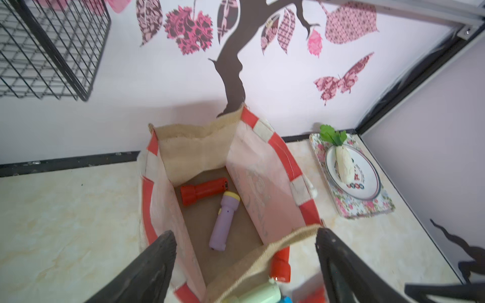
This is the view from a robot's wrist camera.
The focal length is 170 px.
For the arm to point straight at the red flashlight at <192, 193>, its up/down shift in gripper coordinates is 0.191 m down.
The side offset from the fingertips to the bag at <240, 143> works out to 0.010 m left.
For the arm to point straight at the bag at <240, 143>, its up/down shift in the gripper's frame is 0.087 m down.
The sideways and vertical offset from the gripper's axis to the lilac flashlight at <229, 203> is 0.035 m left and 0.220 m down.
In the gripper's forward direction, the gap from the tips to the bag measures 0.293 m.
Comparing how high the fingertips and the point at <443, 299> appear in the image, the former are higher.
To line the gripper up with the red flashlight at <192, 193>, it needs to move 0.124 m left.
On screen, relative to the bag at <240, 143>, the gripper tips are lower.
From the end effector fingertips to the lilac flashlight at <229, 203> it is 0.334 m.
